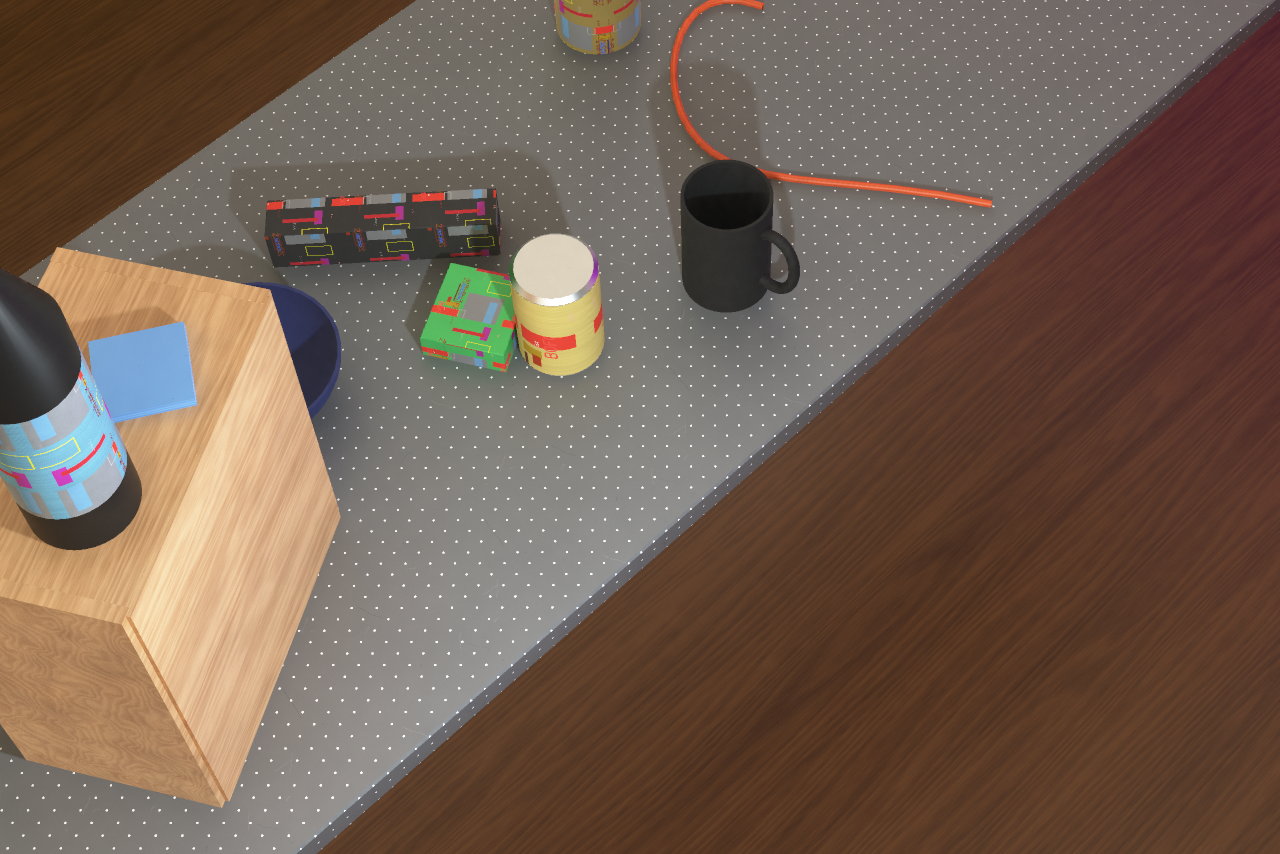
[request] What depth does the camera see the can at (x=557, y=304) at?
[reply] ~1.63 m
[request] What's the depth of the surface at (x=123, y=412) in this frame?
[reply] ~1.34 m
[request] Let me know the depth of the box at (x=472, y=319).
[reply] ~1.72 m
